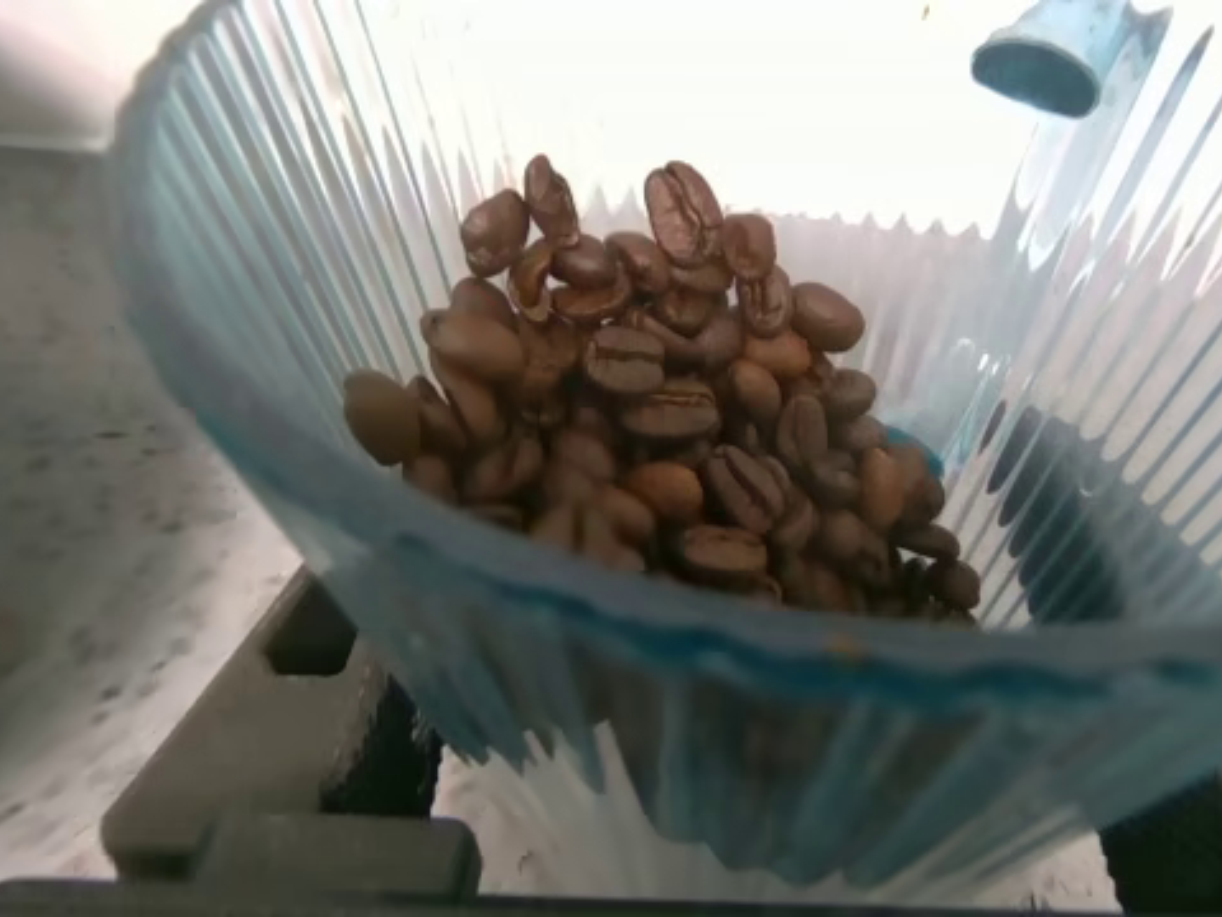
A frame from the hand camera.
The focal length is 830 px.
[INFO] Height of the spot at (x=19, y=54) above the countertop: 2 cm
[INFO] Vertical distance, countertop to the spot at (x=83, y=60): 2 cm
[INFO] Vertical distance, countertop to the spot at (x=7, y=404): 0 cm
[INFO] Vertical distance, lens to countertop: 16 cm
